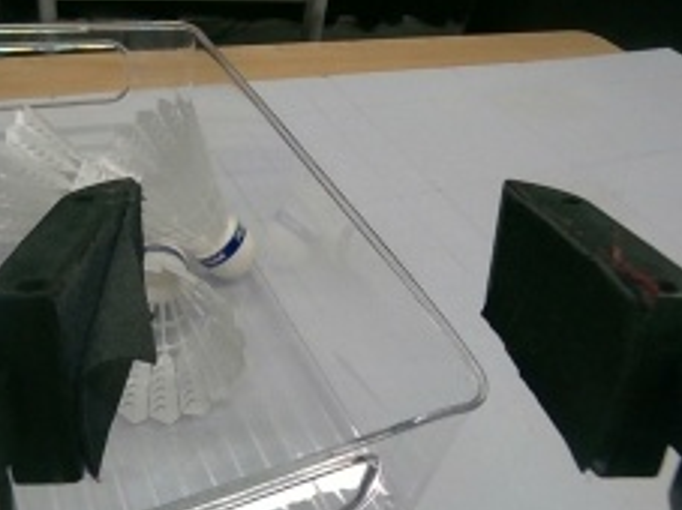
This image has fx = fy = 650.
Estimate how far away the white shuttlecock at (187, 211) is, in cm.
28.3
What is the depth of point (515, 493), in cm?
24.6
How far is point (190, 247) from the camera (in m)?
0.285
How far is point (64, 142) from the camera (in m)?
0.281
